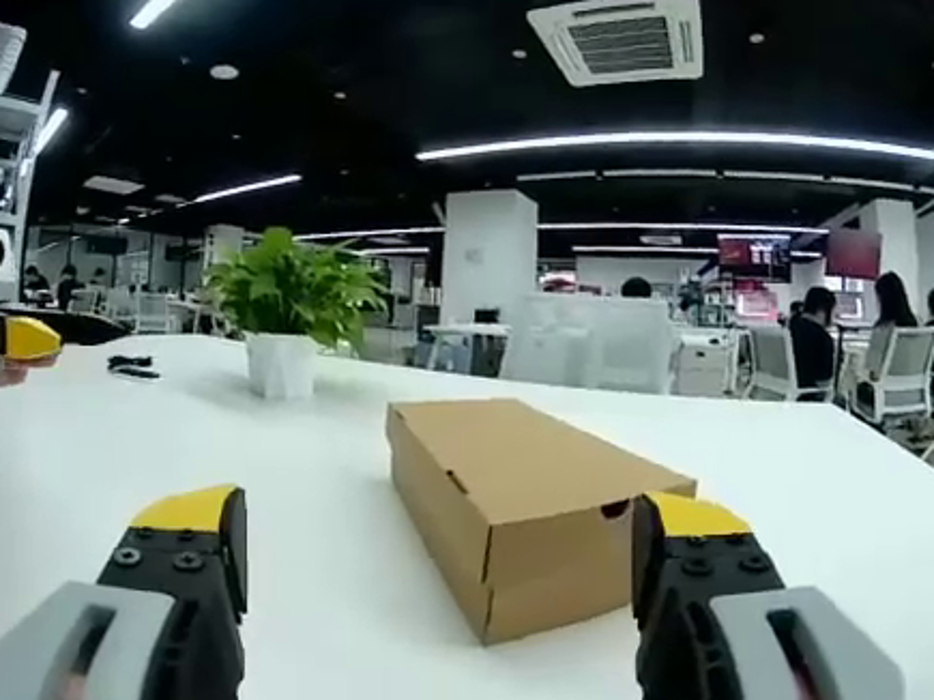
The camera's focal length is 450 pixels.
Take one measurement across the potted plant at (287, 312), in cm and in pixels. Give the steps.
Real span ≈ 27.8 cm
Edge pixels: (245, 341), (361, 264)
Span in pixels = √((361 − 245)² + (341 − 264)²) = 139 px
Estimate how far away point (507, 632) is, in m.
0.215
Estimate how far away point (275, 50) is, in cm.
265.8
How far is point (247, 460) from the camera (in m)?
0.498
